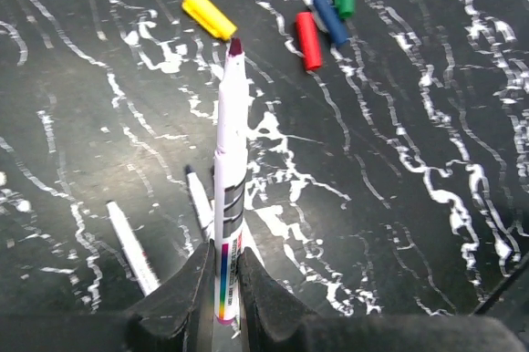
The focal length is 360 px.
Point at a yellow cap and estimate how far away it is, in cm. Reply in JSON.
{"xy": [197, 5], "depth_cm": 24.6}
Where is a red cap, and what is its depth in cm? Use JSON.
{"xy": [305, 20], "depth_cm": 27.0}
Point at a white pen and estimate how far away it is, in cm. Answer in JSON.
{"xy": [233, 88], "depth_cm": 9.0}
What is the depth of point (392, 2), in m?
0.31
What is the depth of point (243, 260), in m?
0.12
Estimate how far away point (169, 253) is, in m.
0.24
